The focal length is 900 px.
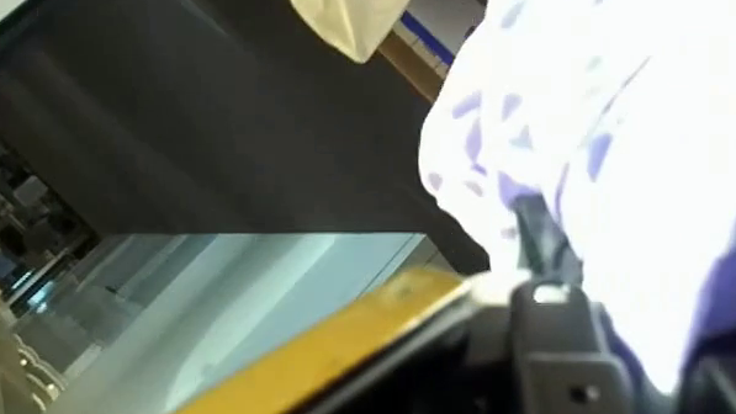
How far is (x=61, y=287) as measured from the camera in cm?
713.0

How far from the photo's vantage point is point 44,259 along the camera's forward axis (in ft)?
22.937

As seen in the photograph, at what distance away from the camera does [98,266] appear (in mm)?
7071

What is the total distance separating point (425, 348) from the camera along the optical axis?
0.389 ft

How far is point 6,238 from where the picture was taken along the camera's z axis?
6.845 meters

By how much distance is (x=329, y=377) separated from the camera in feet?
0.361

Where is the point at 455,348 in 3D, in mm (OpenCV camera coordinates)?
(12, 19, 123)

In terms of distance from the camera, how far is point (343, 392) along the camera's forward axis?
0.356ft

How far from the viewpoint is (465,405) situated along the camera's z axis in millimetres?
127

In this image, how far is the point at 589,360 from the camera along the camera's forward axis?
107 millimetres
